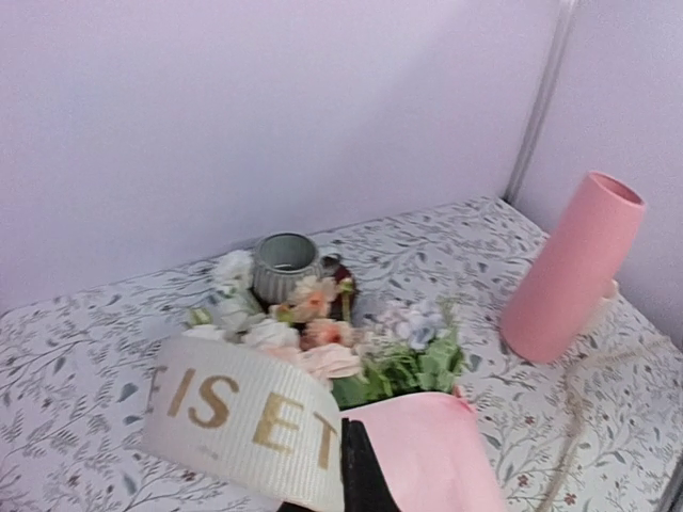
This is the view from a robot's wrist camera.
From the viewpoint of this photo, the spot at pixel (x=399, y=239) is 67.9 centimetres away.
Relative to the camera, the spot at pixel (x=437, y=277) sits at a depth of 60.4 centimetres.
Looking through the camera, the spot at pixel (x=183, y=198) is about 49.3 centimetres away.
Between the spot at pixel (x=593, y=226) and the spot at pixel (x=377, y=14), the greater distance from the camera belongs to the spot at pixel (x=377, y=14).
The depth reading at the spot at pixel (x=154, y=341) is 43.4 centimetres.
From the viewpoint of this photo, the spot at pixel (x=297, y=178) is 57.5 centimetres away.
